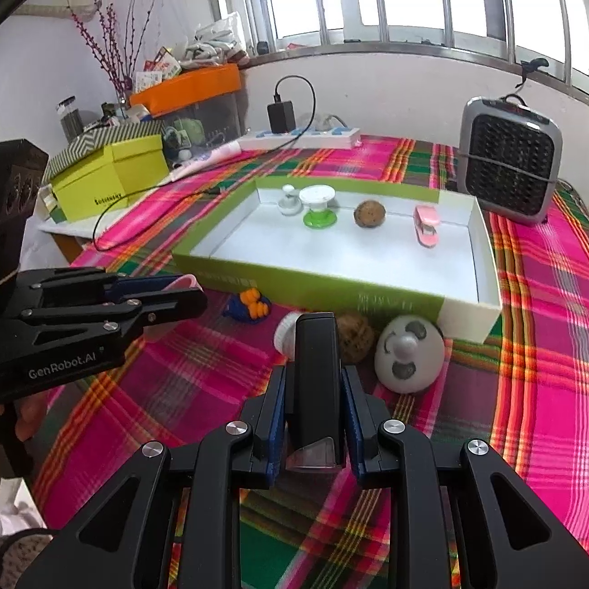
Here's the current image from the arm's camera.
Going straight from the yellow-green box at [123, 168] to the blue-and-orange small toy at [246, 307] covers 42.6 centimetres.
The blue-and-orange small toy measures 3.0 centimetres across.
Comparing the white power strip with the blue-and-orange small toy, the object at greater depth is the white power strip.
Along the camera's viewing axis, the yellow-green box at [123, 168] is 37.4 centimetres out.
